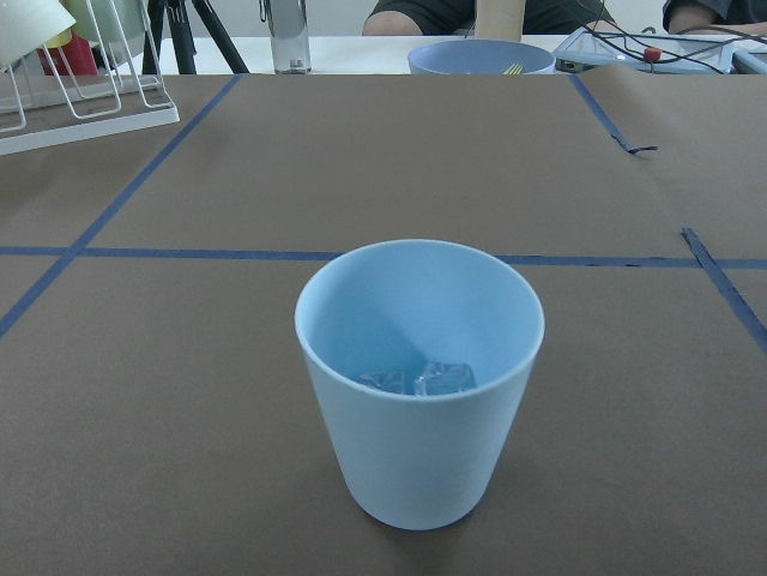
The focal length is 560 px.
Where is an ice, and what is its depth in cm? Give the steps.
Position in the image: (440, 378)
Opposite edges: (415, 379), (473, 379)
Apparent span = 473 − 415 = 58 px
Real span ≈ 2.3 cm
Depth = focal length × real span / apparent span = 560 × 2.3 / 58 = 22.2 cm
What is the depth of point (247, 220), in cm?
39.6
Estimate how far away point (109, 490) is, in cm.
22.2
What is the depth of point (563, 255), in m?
0.35
